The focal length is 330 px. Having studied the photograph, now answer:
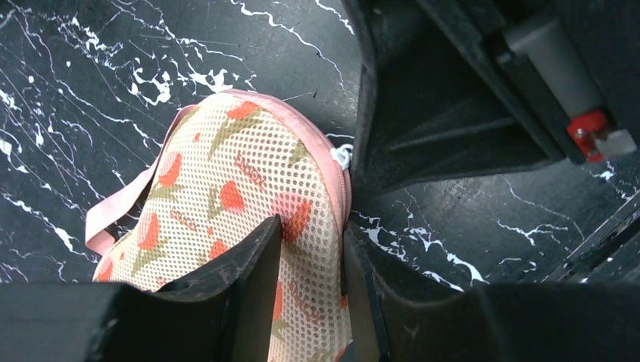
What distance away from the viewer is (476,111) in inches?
3.86

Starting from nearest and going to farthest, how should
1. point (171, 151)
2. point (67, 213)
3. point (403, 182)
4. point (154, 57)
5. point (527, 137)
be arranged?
point (527, 137) < point (403, 182) < point (171, 151) < point (154, 57) < point (67, 213)

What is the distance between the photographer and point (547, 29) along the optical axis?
0.064 meters

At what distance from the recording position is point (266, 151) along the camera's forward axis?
0.150m

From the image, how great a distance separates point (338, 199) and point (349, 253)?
0.083 feet

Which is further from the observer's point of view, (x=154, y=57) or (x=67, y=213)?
(x=67, y=213)

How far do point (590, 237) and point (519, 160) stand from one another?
162 millimetres

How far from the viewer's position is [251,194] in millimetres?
156

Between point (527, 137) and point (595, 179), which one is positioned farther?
point (595, 179)

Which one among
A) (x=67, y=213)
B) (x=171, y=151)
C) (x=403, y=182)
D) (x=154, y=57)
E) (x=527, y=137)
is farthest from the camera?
(x=67, y=213)

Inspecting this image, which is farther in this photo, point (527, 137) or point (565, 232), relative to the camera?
point (565, 232)

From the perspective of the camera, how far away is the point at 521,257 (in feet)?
0.731

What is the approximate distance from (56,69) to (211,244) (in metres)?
0.249

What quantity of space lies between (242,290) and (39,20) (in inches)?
13.99

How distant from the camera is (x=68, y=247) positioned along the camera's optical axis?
32.2 centimetres

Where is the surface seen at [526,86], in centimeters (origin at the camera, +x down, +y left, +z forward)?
(-2.1, -4.6, 7.4)

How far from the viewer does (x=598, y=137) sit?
0.260ft

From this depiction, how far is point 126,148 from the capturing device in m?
0.286

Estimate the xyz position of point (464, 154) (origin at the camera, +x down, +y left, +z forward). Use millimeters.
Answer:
(-9, -51, 117)

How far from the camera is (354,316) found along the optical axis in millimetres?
103

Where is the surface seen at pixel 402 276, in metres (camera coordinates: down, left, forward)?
(0.024, -0.020, 0.081)

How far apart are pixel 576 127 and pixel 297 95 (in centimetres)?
18.7
